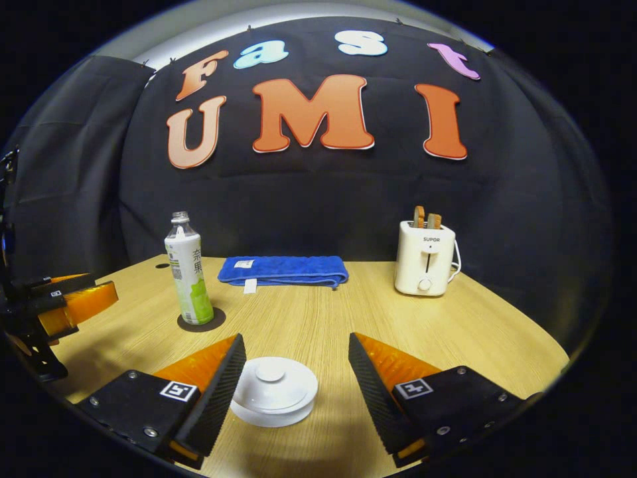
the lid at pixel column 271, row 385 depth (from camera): 13 cm.
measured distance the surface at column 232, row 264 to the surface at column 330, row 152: 49 cm.
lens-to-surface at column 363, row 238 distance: 67 cm.
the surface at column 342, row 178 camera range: 63 cm.
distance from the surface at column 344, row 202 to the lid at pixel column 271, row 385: 59 cm.
